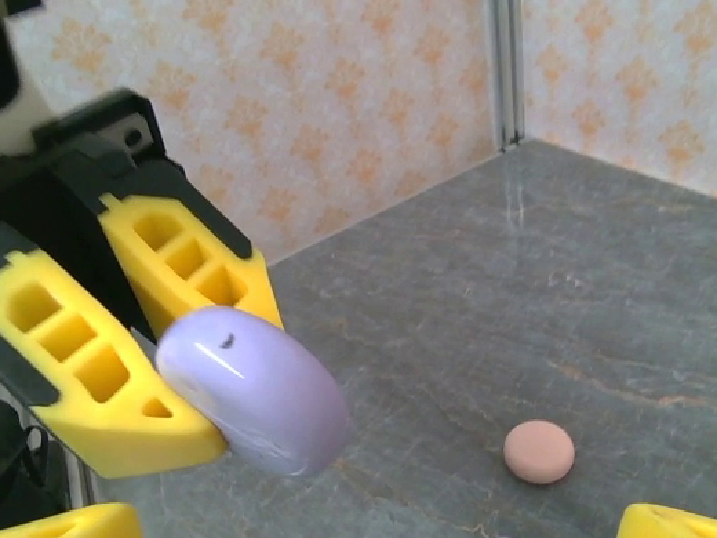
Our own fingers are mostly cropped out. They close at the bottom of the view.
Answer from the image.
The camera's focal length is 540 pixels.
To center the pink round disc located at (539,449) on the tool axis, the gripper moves 11.5 cm to the right and 17.4 cm down.
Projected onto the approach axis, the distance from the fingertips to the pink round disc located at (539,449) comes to 23.9 cm.
